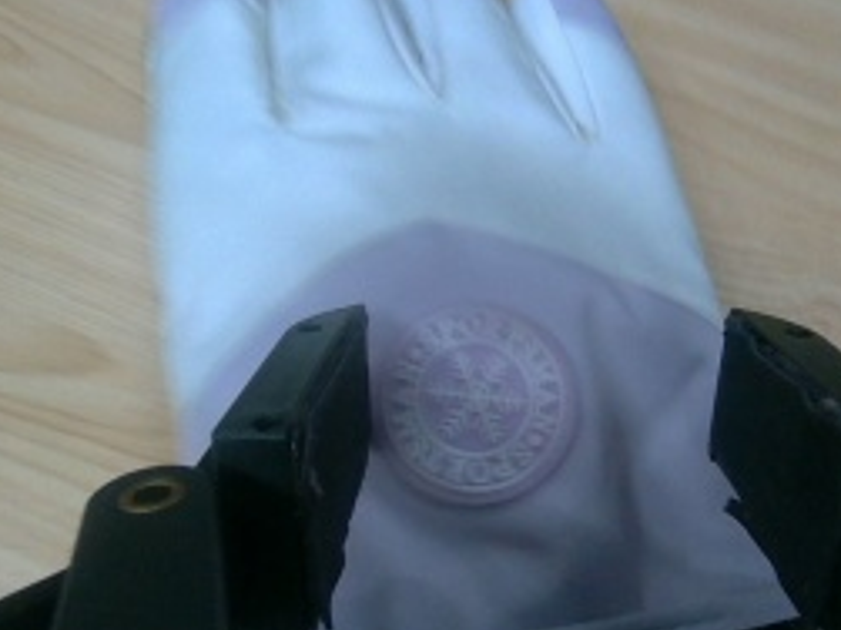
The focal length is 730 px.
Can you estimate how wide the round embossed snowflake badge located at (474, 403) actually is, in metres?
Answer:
0.024 metres
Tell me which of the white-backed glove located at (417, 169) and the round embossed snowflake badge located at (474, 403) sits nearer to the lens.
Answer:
the round embossed snowflake badge
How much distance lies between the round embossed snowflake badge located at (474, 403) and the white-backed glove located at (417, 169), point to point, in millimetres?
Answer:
54 millimetres
